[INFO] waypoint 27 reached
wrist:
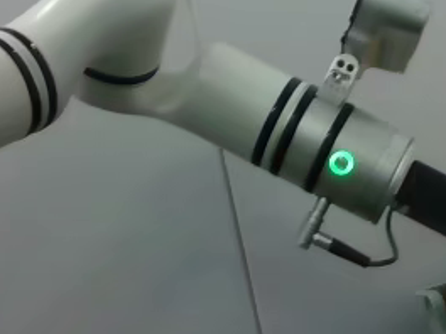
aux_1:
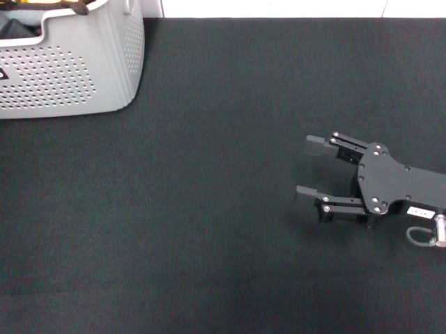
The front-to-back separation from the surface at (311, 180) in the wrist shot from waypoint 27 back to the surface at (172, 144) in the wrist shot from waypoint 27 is 16.7 cm.
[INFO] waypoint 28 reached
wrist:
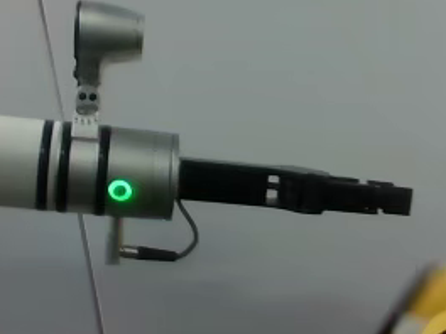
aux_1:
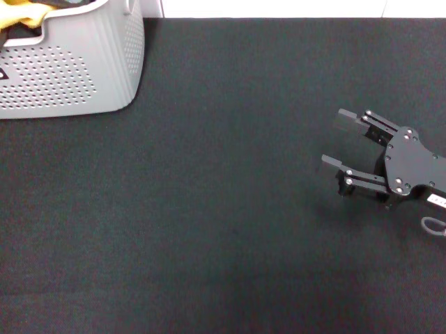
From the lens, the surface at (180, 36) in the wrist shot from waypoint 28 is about 83.3 cm away.
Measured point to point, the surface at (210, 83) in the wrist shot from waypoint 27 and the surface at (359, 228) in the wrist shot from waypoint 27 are 22.0 cm apart.
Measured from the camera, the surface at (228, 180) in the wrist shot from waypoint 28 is 65.0 cm away.
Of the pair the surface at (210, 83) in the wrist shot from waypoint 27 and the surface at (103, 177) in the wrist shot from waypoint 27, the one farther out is the surface at (103, 177) in the wrist shot from waypoint 27.
